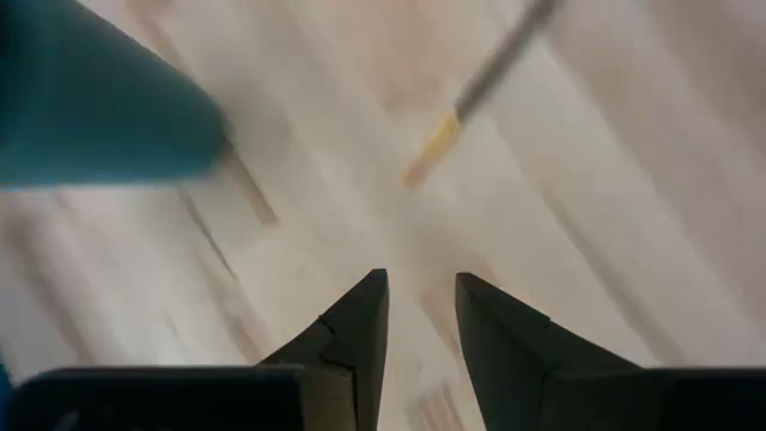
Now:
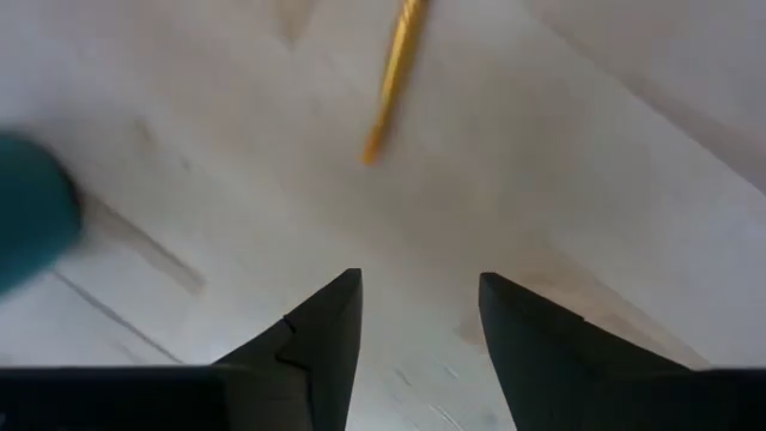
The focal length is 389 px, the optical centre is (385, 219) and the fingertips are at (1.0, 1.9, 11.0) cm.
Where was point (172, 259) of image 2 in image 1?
[264, 202]
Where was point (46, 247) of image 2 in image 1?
[183, 168]
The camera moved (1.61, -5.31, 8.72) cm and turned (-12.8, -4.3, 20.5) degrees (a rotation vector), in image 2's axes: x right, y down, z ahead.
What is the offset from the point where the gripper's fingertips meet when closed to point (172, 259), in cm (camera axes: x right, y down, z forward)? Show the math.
Match in image 1: (264, 202)
Lens distortion: small
With the camera's turn undone = (264, 202) rotated by (12.8, 4.3, -20.5) degrees = (279, 155)
Disparity in x = 279 - 172 = 107 px
Pixels from centre = 279 - 385 = -106 px
Depth = (focal length × move right - pixels from centre × move ahead) / disparity = (389 × 1.61 - (-106) × 8.72) / 107 = (626.29 - (-924.32)) / 107 = 1550.61 / 107 = 14.5 cm
Right of the camera = (x - centre x) × depth / focal length = (172 - 385) × 14.5 / 389 = -7.9 cm
Down from the camera = (y - centre y) × depth / focal length = (259 - 219) × 14.5 / 389 = 1.5 cm
From the fingertips = (right, down, depth) - fingertips = (-7.9, 1.5, 14.5) - (1.0, 1.9, 11.0) = (-8.9, -0.4, 3.5) cm
Between the fingers? no
